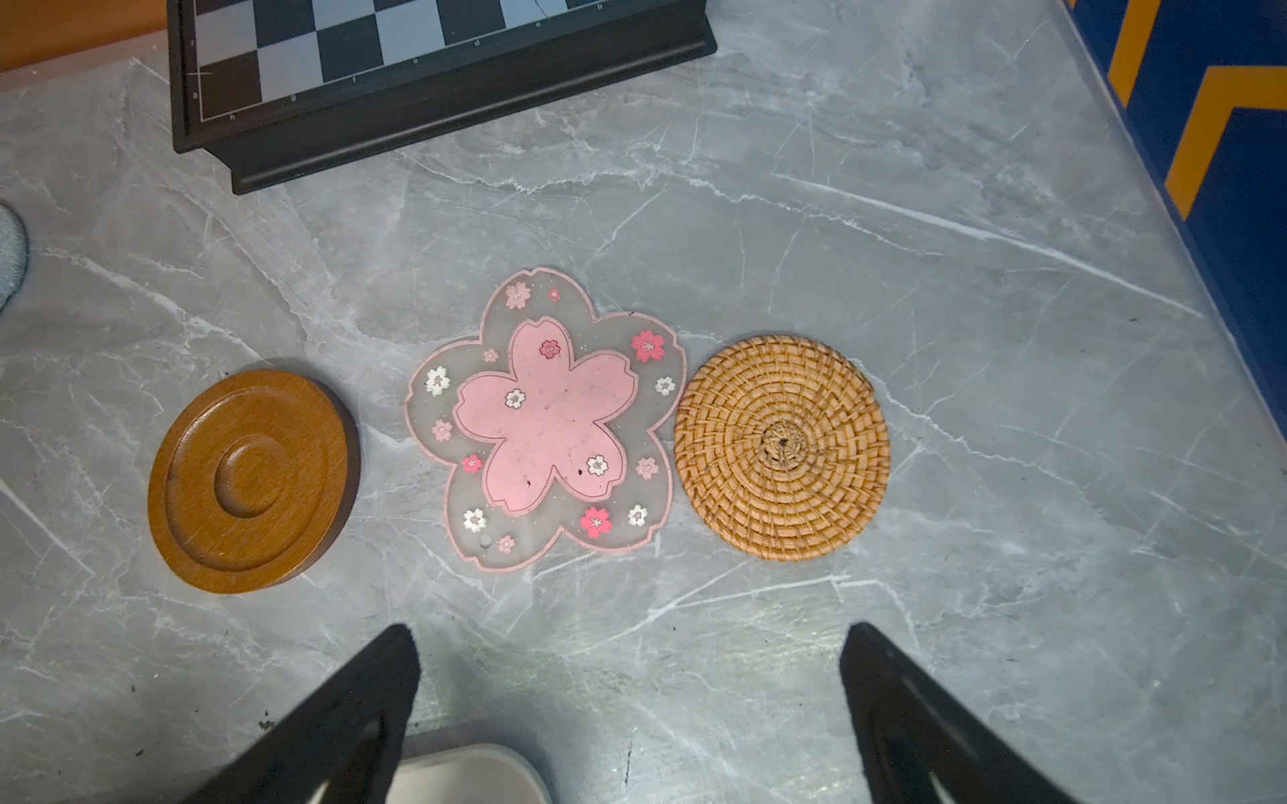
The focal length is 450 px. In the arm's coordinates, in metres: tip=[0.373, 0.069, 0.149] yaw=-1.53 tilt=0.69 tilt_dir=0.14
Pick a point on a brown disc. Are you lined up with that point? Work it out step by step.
Brown disc: pixel (251, 480)
Spot straight below the gripper: (646, 559)
Gap right in the picture ~ -0.213 m
Gap up in the picture ~ 0.039 m
Picture right, in the arm's axes = (cos(yaw), sin(yaw)) = (cos(-1.53), sin(-1.53)) = (0.041, -0.999)
Picture up, in the arm's axes = (-sin(yaw), cos(yaw)) = (0.999, 0.041)
Move = gap right * picture right + gap up * picture up = -0.213 * (0.041, -0.999) + 0.039 * (0.999, 0.041) = (0.030, 0.214) m
New position = tip + move = (0.373, 0.069) + (0.030, 0.214) = (0.403, 0.283) m
Length of the move = sqrt(0.030**2 + 0.214**2) = 0.216 m
Lined up (within 0.02 m)? 0.216 >= 0.02, so no
